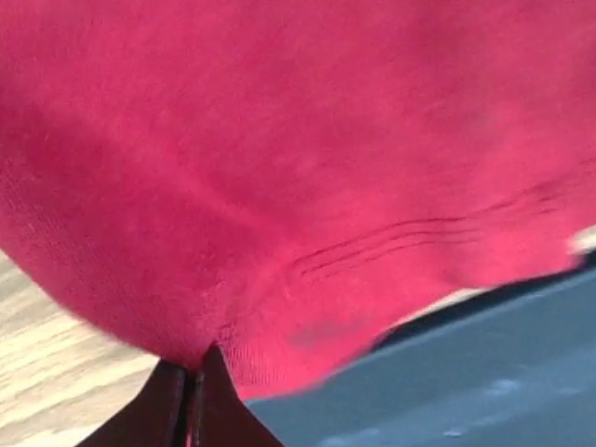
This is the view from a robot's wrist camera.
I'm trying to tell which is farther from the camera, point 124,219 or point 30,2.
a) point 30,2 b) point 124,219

b)

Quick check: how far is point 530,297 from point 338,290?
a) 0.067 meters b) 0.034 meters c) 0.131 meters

a)

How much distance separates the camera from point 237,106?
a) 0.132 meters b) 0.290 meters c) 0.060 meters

a)

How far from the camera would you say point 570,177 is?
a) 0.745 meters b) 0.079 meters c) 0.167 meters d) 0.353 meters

c)

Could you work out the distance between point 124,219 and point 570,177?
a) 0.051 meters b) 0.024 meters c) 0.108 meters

c)

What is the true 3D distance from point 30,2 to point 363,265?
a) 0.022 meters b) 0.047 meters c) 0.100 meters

c)

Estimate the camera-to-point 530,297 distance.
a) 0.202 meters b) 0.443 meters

a)

